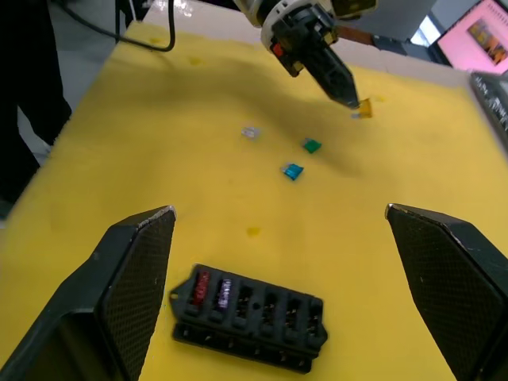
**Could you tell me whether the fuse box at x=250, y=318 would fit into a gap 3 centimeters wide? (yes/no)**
no

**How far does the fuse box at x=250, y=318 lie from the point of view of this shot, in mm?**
186 millimeters from the camera.

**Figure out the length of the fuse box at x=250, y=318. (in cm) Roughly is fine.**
Maybe 10 centimeters.

